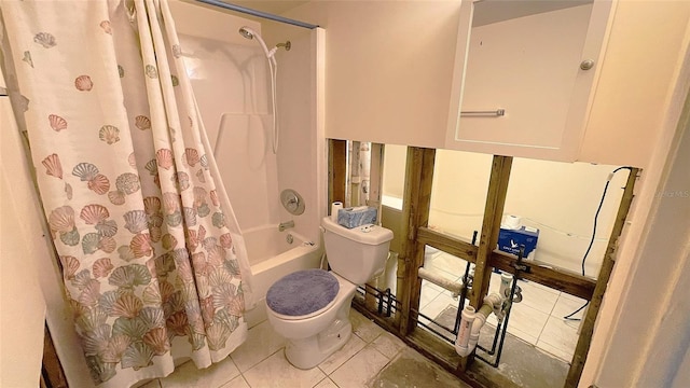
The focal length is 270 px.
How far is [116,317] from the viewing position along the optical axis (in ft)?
3.86

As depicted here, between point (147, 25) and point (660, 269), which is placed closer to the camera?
point (660, 269)

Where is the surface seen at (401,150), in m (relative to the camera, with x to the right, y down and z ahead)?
(0.40, -0.31, 1.89)

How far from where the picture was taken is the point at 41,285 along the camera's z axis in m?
1.03

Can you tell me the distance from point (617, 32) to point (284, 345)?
2082 mm

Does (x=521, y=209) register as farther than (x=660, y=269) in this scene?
Yes

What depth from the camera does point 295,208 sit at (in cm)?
222

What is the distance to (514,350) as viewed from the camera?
1.57 meters

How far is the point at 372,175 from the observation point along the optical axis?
1.76 metres

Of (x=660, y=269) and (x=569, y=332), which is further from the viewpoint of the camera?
(x=569, y=332)

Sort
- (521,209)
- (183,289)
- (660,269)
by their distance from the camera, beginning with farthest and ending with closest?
(521,209), (183,289), (660,269)

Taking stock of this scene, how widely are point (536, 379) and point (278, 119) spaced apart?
7.68 ft

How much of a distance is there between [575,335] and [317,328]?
5.26 feet

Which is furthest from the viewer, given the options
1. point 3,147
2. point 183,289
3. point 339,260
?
point 339,260

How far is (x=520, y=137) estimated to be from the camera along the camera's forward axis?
1.02 m

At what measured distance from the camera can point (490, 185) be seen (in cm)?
125

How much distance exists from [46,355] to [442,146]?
1.77m

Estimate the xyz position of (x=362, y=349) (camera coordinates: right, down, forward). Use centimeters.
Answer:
(11, 97, 167)

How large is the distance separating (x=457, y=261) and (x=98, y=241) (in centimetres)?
218

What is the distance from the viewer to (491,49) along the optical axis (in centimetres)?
104

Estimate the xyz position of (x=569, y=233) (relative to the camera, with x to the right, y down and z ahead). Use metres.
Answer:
(1.68, 0.29, 2.01)

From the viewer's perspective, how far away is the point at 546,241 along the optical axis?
2.12 meters

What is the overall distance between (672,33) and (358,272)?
4.95 feet
